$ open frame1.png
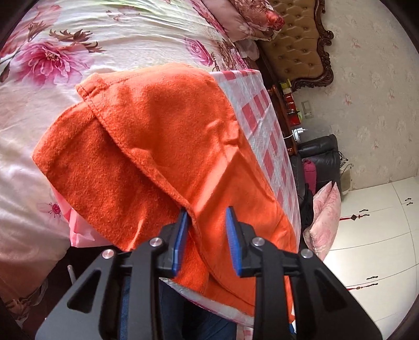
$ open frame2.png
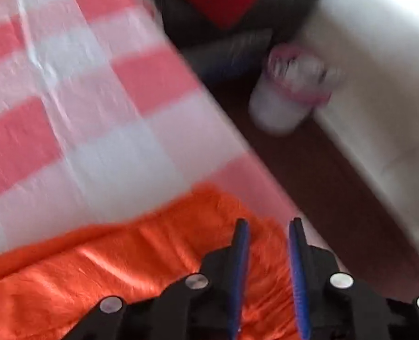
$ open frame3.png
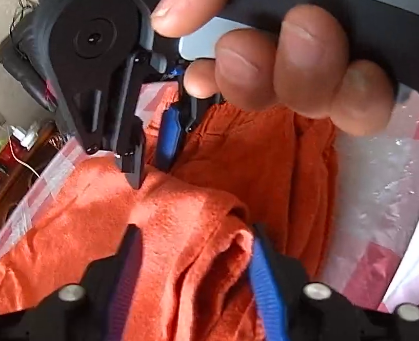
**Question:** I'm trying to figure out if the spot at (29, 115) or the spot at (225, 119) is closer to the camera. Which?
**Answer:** The spot at (225, 119)

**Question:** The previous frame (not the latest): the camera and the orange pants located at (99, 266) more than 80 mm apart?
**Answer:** Yes

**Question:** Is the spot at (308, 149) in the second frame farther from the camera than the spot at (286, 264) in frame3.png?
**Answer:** Yes

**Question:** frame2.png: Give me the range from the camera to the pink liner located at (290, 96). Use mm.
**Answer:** 780 mm

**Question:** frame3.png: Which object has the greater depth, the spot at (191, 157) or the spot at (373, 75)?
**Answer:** The spot at (191, 157)

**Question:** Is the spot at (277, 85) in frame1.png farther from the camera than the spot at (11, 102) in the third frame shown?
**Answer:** No

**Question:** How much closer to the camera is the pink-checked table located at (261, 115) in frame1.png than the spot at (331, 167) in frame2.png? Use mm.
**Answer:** 596 mm

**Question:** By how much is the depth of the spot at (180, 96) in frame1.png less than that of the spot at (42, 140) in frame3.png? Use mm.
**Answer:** 975 mm

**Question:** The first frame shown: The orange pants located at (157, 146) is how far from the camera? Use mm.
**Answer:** 122 mm

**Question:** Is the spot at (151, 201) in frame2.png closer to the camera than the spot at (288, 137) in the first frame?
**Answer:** Yes

